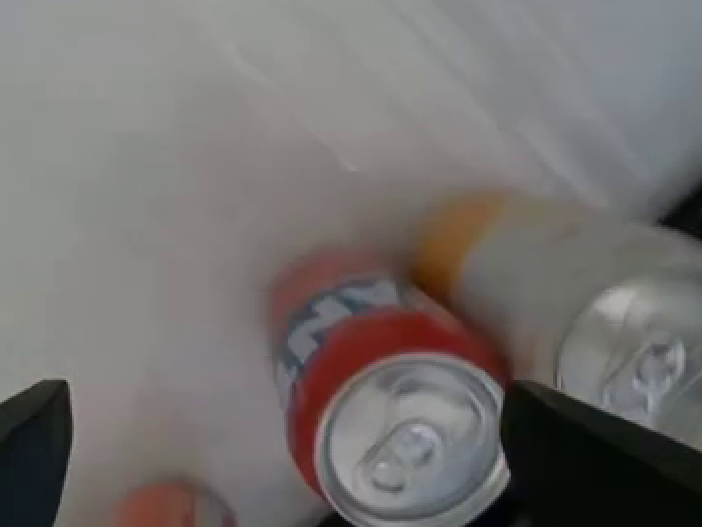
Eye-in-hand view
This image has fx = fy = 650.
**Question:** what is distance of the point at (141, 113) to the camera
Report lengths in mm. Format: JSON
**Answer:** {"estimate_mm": 265}

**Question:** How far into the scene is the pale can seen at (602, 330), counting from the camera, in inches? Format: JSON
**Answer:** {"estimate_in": 7.4}

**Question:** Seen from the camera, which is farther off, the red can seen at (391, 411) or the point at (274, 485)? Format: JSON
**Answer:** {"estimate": "point at (274, 485)"}

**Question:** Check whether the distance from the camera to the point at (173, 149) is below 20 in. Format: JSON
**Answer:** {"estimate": true}

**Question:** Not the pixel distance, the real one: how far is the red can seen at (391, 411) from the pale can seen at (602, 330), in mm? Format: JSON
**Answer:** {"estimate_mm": 60}

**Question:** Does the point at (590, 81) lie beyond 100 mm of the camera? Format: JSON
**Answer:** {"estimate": true}

